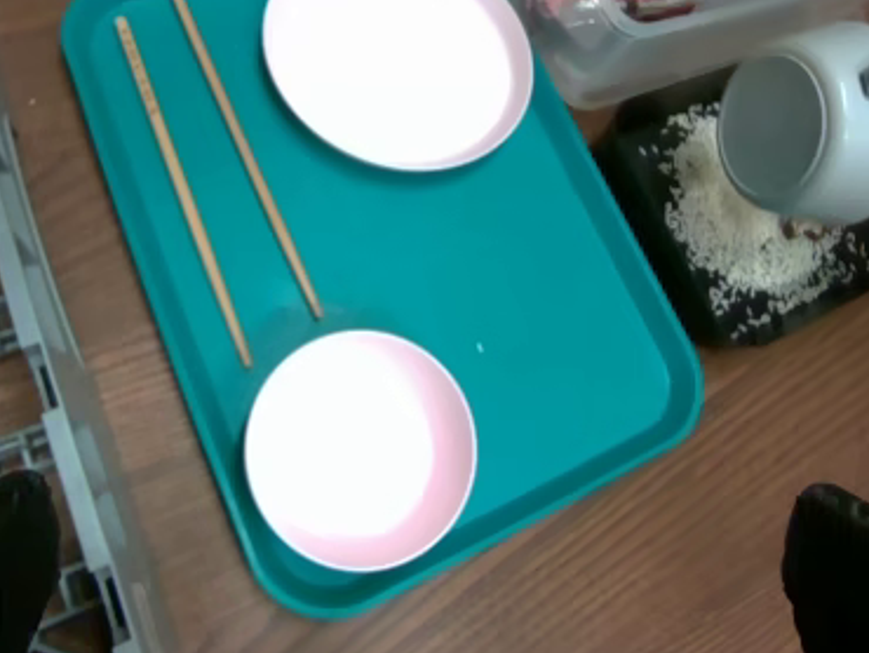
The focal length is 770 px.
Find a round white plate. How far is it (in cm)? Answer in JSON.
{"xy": [393, 38], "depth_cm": 53.2}
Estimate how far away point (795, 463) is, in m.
0.50
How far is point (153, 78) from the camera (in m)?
0.48
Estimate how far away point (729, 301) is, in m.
0.53
